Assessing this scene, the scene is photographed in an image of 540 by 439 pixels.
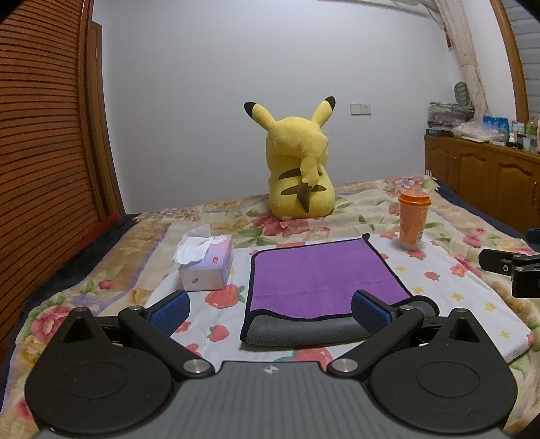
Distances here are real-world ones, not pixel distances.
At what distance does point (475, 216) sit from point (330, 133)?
128.2 cm

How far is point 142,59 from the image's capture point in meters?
1.399

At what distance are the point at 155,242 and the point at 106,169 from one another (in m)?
1.326

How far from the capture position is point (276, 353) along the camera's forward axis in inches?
13.01

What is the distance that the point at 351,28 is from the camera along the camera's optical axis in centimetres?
139.9

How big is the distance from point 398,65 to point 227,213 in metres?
1.823

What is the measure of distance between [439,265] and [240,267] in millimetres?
462

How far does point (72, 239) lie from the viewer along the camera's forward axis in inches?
25.34

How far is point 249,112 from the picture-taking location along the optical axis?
917 millimetres

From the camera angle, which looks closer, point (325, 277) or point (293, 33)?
point (325, 277)

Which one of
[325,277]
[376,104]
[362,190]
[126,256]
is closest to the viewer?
[325,277]

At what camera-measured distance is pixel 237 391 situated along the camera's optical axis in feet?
0.164

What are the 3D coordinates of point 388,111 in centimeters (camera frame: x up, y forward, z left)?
(96.2, 167.2, -92.2)

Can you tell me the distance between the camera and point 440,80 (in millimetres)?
1519

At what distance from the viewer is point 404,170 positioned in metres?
1.866

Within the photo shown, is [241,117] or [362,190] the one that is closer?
[362,190]

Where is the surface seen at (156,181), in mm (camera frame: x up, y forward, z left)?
(406, 1806, 913)

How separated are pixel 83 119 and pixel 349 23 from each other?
192.3 cm

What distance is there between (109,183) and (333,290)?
6.183 feet

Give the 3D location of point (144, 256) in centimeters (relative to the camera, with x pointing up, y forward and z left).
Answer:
(-6.9, 66.8, 37.6)

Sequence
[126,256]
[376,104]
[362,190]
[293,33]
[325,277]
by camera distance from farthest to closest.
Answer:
[376,104]
[293,33]
[362,190]
[126,256]
[325,277]

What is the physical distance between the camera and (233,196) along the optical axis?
1.887 meters

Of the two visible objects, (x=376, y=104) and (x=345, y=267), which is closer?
(x=345, y=267)
